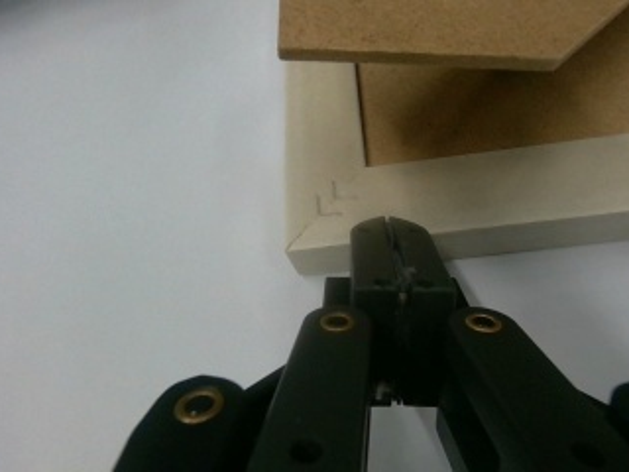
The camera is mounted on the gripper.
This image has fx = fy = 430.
The camera sees the surface at (602, 221) at a depth of 4.8 inches.
In camera coordinates, the surface at (413, 109) has a depth of 6.1 inches.
In this image, the depth of the surface at (24, 453) is roughly 5.8 inches.
Of the surface at (423, 209) and the surface at (421, 77), nearest the camera position is the surface at (423, 209).
In camera coordinates, the surface at (559, 335) has a depth of 4.8 inches.
The camera sees the surface at (555, 166) at a depth of 5.1 inches.
From the surface at (421, 77) to the surface at (602, 221) it is 3.2 inches.
